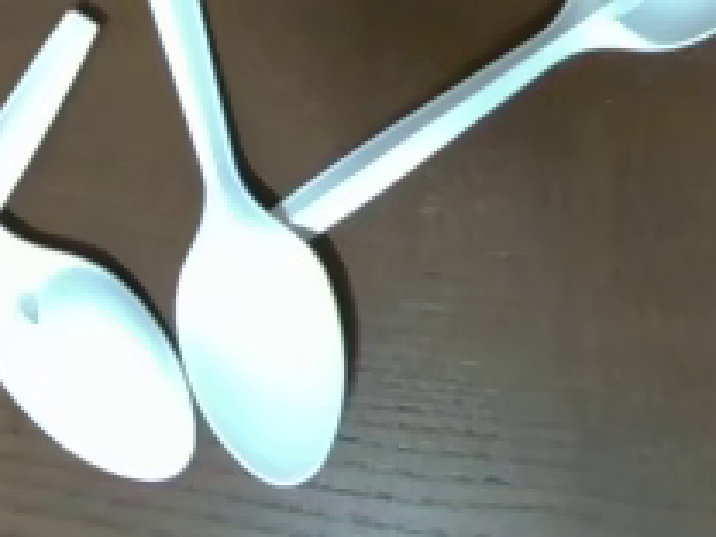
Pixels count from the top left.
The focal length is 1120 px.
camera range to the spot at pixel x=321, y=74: 266 mm.
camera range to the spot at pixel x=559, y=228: 260 mm.
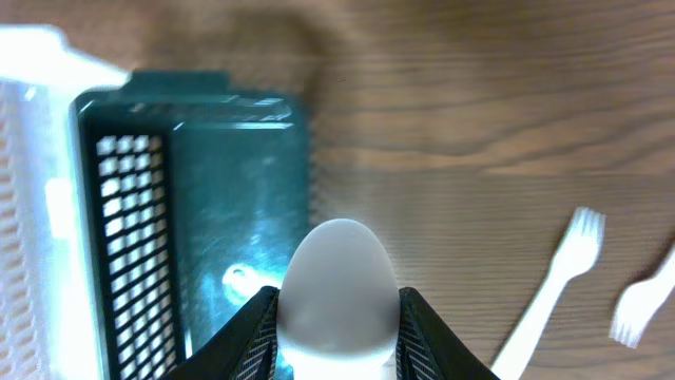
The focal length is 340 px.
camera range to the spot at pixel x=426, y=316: 78 mm.
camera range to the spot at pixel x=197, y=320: 289 mm.
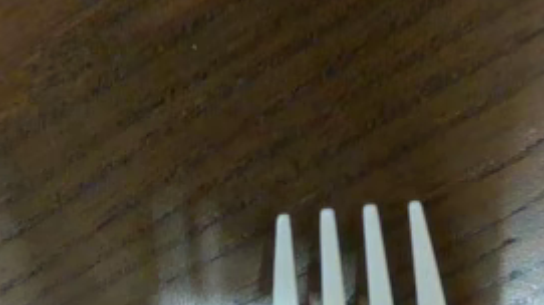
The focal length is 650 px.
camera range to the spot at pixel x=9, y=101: 74 mm.
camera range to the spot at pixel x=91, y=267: 82 mm.
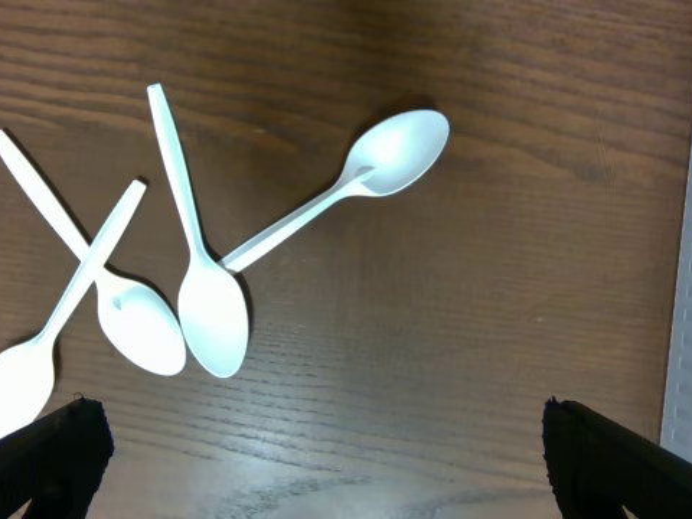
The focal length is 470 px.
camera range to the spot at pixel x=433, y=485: 271 mm.
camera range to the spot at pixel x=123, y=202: 256 mm.
